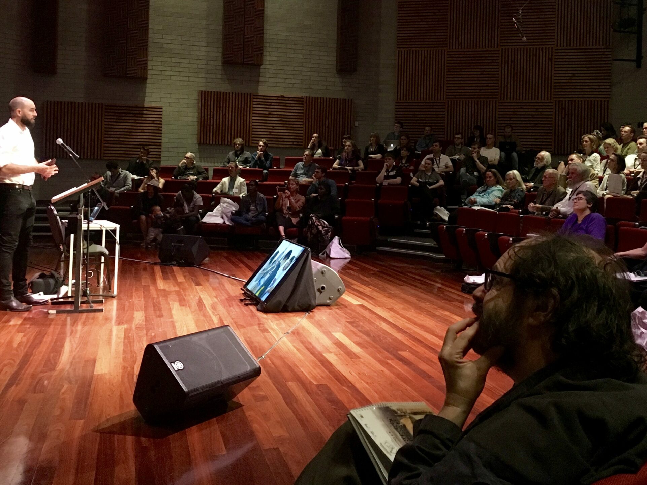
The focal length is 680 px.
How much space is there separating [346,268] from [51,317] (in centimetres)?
373

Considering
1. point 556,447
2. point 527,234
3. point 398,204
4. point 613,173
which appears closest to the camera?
point 556,447

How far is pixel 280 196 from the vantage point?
9172mm

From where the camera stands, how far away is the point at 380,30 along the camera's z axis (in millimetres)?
12424

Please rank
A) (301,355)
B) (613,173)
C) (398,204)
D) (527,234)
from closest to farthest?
1. (527,234)
2. (301,355)
3. (613,173)
4. (398,204)

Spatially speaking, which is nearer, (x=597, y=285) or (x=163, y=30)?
(x=597, y=285)

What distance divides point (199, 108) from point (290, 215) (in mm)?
3982

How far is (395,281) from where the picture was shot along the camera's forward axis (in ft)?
21.8

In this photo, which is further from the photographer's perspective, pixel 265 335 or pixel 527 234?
pixel 265 335

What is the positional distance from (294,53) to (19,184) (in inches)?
337

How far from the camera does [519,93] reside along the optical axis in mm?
11821

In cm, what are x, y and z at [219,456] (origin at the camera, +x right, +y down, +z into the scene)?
(-35, 72, 230)

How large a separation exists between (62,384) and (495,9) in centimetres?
1080

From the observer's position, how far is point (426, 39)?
480 inches

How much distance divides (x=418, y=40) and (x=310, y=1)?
2069 millimetres

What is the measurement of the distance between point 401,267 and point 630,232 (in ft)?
10.6

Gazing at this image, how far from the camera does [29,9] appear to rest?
36.7 ft

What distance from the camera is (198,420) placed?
266 cm

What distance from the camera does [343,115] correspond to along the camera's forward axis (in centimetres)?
1244

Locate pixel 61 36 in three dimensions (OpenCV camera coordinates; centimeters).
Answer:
(-437, -344, 1143)

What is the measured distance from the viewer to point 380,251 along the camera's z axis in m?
9.21

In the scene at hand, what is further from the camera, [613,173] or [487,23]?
[487,23]

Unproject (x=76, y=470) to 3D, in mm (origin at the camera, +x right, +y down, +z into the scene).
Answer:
(-779, 718, 2161)
